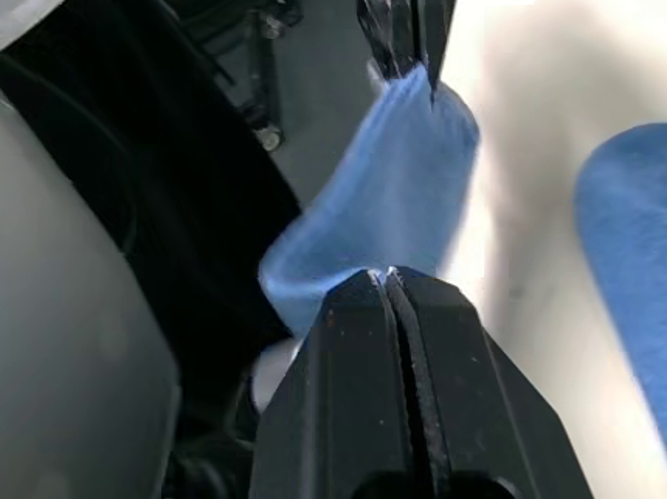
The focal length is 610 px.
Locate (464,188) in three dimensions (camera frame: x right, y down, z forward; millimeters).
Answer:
(42, -20, 194)

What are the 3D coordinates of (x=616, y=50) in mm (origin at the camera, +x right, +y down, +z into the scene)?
(136, -96, 285)

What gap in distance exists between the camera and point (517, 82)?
1.015 ft

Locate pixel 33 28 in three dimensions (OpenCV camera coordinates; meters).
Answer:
(-0.290, -0.213, 0.573)

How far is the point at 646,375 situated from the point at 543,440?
151mm

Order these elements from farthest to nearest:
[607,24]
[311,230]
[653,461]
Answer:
[607,24] → [653,461] → [311,230]

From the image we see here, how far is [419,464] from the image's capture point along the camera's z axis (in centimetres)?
6.1

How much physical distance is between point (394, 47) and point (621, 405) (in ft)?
0.432

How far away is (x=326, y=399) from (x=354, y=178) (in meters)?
0.088

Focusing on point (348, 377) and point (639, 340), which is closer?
point (348, 377)

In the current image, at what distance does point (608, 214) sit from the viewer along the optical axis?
0.231 meters

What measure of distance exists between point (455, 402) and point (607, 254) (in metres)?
0.182

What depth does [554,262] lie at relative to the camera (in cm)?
23.5

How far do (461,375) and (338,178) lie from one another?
86 millimetres

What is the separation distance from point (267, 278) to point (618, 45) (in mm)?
242

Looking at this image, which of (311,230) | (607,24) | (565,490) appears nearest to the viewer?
(565,490)

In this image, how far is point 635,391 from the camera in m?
0.192

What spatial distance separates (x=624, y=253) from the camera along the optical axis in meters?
0.217

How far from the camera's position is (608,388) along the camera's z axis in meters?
0.197

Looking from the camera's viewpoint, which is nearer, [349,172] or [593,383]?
[349,172]

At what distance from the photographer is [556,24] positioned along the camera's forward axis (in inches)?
12.65

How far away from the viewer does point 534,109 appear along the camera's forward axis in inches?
11.46

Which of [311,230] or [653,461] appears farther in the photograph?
[653,461]
